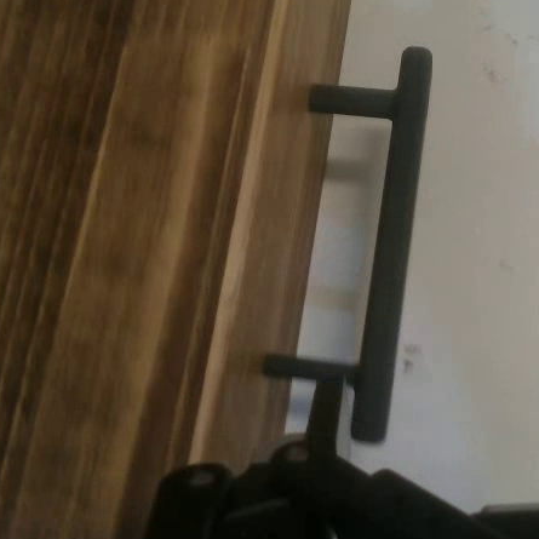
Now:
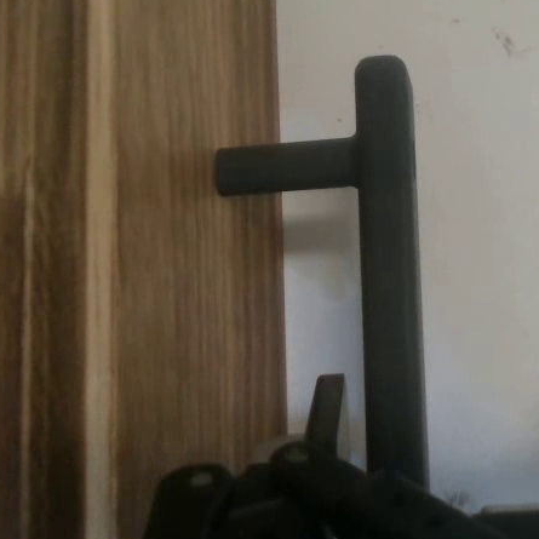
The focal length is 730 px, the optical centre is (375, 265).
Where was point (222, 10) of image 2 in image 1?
[325, 11]
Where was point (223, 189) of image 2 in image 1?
[312, 107]
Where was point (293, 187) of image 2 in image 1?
[354, 113]
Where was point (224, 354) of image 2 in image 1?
[294, 202]
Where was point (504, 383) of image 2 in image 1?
[455, 279]
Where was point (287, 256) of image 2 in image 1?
[326, 181]
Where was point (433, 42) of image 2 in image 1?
[443, 66]
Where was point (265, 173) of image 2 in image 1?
[339, 102]
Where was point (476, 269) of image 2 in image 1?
[448, 207]
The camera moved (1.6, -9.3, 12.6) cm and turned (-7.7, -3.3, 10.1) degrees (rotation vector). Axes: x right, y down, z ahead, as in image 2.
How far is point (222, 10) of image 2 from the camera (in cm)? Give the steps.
Same point in image 1: (325, 11)
Lens distortion: small
Without the rotation = (325, 11) rotated by (7.7, 3.3, -10.1) degrees = (310, -93)
Shift in y = -93 - 10 = -103 px
Pixels from centre = -93 - 265 = -358 px
Depth = (focal length * move down - pixels from centre * move ahead) / shift = (730 * (-9.3) - (-358) * 12.6) / (-103) = (-6789 - (-4510.8)) / (-103) = -2278.2 / (-103) = 22.1 cm
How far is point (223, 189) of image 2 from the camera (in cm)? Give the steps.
Same point in image 1: (312, 107)
Lens distortion: small
Without the rotation = (312, 107) rotated by (7.7, 3.3, -10.1) degrees = (316, 13)
Shift in y = 13 - 189 = -176 px
Pixels from centre = 13 - 265 = -252 px
Depth = (focal length * move down - pixels from centre * move ahead) / shift = (730 * (-9.3) - (-252) * 12.6) / (-176) = (-6789 - (-3175.2)) / (-176) = -3613.8 / (-176) = 20.5 cm
